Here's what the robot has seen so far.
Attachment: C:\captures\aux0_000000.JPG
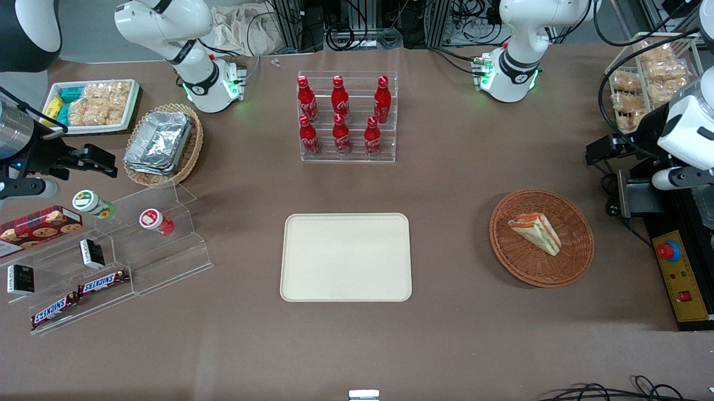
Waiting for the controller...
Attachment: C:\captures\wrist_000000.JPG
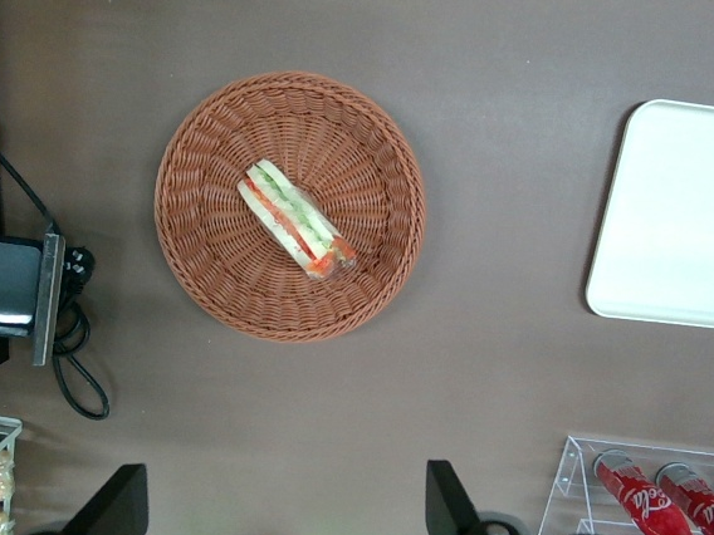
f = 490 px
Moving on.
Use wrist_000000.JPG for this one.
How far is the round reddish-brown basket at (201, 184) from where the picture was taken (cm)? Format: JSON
{"result_cm": 55.7}
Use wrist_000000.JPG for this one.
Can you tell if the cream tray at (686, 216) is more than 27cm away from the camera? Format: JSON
{"result": true}
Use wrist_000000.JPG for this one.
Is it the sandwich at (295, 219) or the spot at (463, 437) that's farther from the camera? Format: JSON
{"result": "spot at (463, 437)"}
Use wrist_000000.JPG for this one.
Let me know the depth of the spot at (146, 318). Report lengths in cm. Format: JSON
{"result_cm": 60.1}
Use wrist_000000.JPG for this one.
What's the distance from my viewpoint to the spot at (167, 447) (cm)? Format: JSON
{"result_cm": 63.7}
